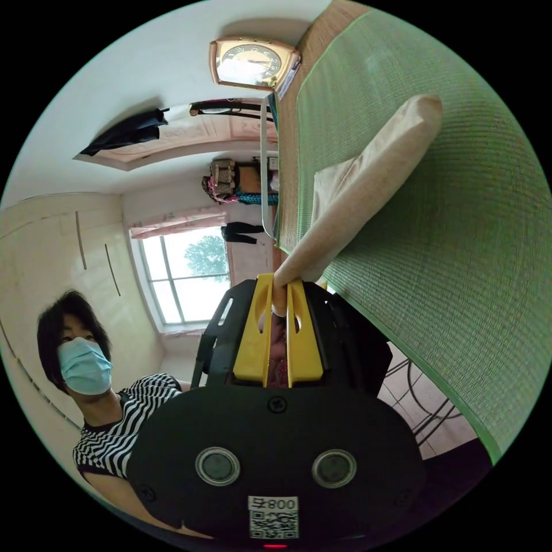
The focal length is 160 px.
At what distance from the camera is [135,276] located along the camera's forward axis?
11.621 feet

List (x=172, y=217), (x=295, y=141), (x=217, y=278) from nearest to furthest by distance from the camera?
(x=295, y=141) < (x=172, y=217) < (x=217, y=278)

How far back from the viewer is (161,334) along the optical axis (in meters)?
4.41

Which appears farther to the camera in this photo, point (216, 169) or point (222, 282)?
point (222, 282)

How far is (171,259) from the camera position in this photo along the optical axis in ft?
12.72

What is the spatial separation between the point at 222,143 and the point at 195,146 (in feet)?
1.43

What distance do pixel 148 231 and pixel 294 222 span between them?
166.49 inches

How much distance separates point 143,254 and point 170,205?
5.654 feet

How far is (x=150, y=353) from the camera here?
12.516 ft

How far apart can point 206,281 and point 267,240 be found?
2114mm

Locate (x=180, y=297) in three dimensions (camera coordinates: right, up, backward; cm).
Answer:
(-299.0, -49.7, -445.9)

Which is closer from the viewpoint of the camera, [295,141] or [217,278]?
[295,141]

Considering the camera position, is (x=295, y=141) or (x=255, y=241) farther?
(x=255, y=241)

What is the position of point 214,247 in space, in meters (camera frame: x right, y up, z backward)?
(-1.654, 0.896, -4.015)

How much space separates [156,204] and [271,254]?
10.711 ft

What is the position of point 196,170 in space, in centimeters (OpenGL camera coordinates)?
(-161.6, 222.7, -254.4)

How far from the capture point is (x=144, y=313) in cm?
386.5

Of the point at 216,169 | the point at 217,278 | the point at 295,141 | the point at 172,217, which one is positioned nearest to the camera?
the point at 295,141

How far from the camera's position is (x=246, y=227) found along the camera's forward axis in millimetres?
3780

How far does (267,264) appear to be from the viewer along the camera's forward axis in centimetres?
439.2

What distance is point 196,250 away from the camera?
3947 millimetres

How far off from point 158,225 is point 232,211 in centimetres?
186.7

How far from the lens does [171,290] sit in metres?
4.28
